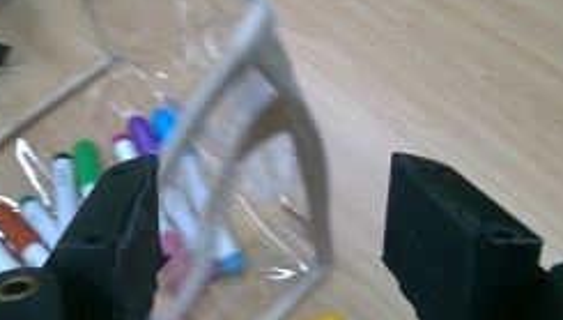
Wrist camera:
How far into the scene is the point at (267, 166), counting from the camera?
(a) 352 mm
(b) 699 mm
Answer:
(a) 352 mm
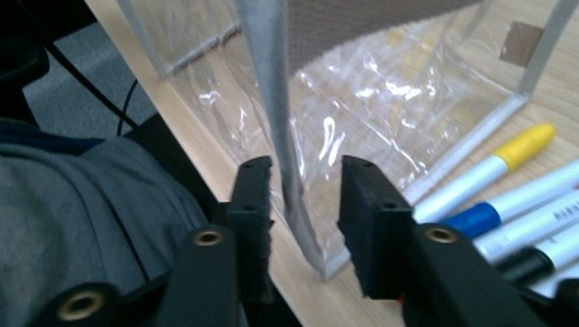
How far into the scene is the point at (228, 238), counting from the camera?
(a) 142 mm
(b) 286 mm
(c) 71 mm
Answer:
(c) 71 mm
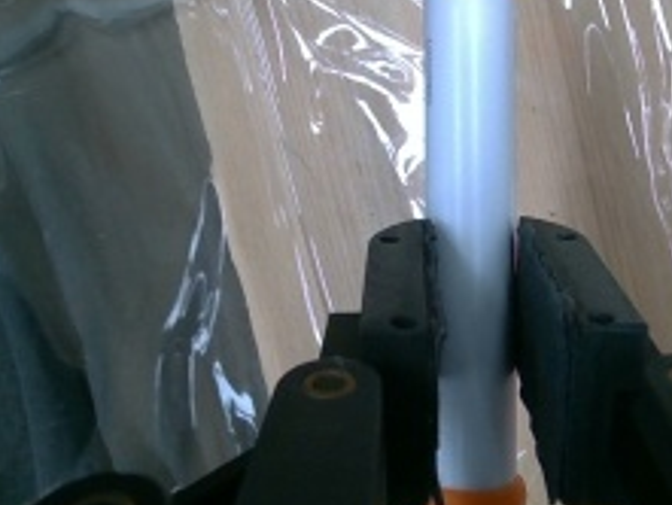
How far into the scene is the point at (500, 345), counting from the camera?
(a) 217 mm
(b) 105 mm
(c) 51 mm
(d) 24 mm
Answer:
(b) 105 mm
